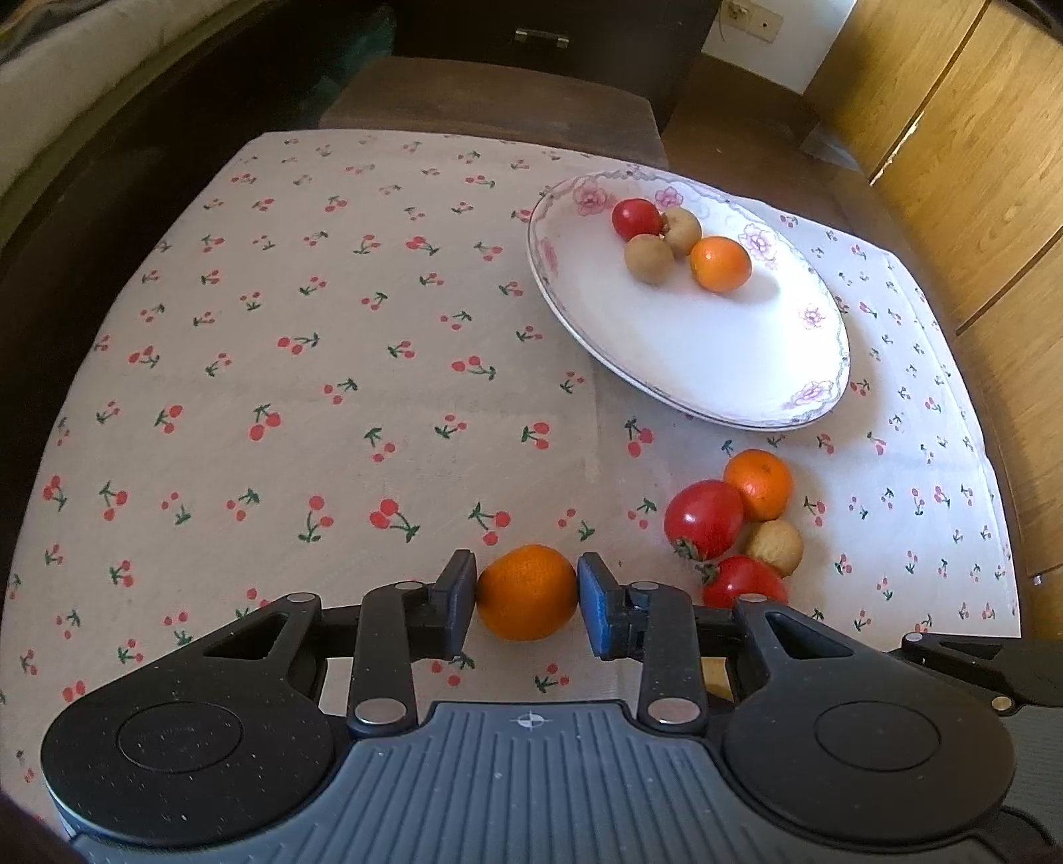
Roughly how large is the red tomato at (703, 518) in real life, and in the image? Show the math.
Physical span ≈ 3.3 cm
Endpoints: (687, 557), (719, 480)
Span in the image = √((719 - 687)² + (557 - 480)²) = 83 px
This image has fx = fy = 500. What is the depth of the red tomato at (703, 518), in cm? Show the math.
Distance from the camera = focal length × physical span / span in the image = 500 × 3.3 / 83 = 19.9 cm
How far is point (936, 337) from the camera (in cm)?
31.7
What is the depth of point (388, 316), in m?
0.225
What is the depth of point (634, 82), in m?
0.725
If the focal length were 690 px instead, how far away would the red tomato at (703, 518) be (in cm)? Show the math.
Distance from the camera = focal length × physical span / span in the image = 690 × 3.3 / 83 = 27.4 cm
